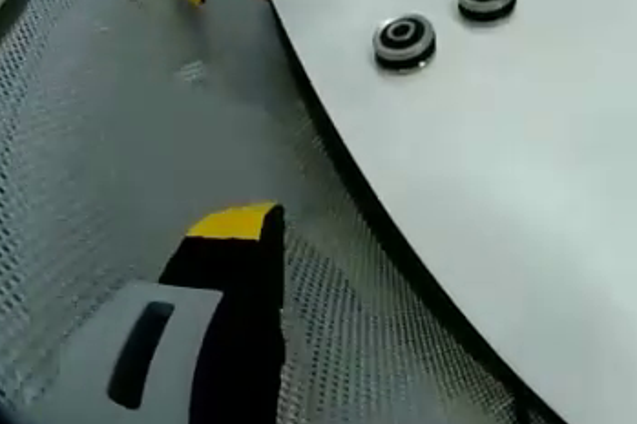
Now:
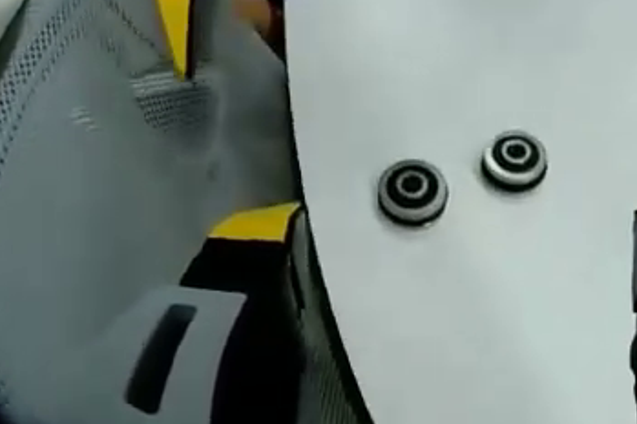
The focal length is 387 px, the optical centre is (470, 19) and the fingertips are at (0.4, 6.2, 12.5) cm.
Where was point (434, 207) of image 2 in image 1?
[424, 45]
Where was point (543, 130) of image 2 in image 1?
out of view
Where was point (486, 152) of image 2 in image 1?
out of view
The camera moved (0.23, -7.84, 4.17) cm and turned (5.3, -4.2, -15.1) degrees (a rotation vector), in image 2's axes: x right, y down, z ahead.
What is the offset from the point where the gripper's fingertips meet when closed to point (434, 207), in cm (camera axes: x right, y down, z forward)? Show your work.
In image 1: (424, 45)
Lens distortion: too large to triangulate
Estimated depth ≈ 20.7 cm
Right of the camera ≈ -2.1 cm
Down from the camera ≈ 11.0 cm
From the fingertips = (right, down, depth) − fingertips = (-2.1, 11.0, 20.7) − (0.4, 6.2, 12.5) = (-2.5, 4.8, 8.2) cm
Would closing now pinch that exact spot? no
